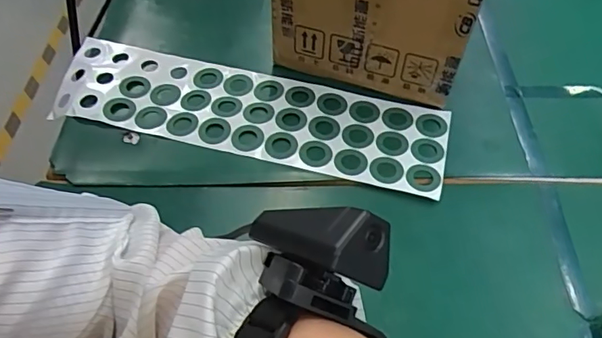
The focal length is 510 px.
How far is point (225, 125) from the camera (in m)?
0.51
